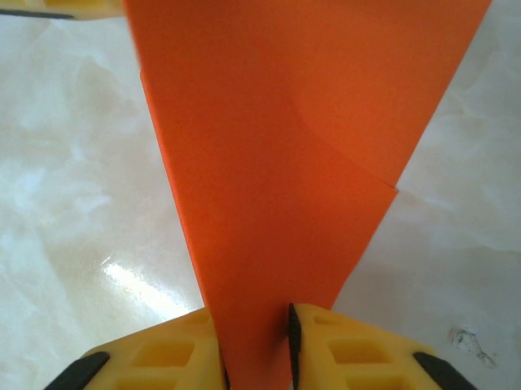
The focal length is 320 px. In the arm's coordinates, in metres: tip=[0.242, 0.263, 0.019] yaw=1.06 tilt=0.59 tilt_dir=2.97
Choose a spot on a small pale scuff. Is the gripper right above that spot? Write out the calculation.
Small pale scuff: pixel (461, 337)
Going straight down, the gripper lands at: (262, 319)
Error right in the image ≈ 0.057 m
Error up in the image ≈ -0.006 m
Image right, in the arm's axes = (cos(yaw), sin(yaw)) = (cos(1.06), sin(1.06)) = (0.489, 0.872)
Image up, in the arm's axes = (-sin(yaw), cos(yaw)) = (-0.872, 0.489)
Move = error right × image right + error up × image up = 0.057 × (0.489, 0.872) + (-0.006) × (-0.872, 0.489) = (0.033, 0.047) m
Goal = tip + move = (0.242, 0.263) + (0.033, 0.047) = (0.275, 0.310) m
Length of the move = √(0.033² + 0.047²) = 0.057 m
Lined up (within 0.02 m)? 0.057 ≥ 0.02, so no
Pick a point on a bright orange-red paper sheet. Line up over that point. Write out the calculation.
Bright orange-red paper sheet: pixel (291, 106)
Going straight down, the gripper lands at: (262, 319)
Error right in the image ≈ 0.008 m
Error up in the image ≈ 0.065 m
Image right, in the arm's axes = (cos(yaw), sin(yaw)) = (cos(1.06), sin(1.06)) = (0.489, 0.872)
Image up, in the arm's axes = (-sin(yaw), cos(yaw)) = (-0.872, 0.489)
Move = error right × image right + error up × image up = 0.008 × (0.489, 0.872) + 0.065 × (-0.872, 0.489) = (-0.053, 0.039) m
Goal = tip + move = (0.242, 0.263) + (-0.053, 0.039) = (0.189, 0.302) m
Length of the move = √((-0.053)² + 0.039²) = 0.066 m
Already lined up (within 0.02 m)? 0.066 ≥ 0.02, so no
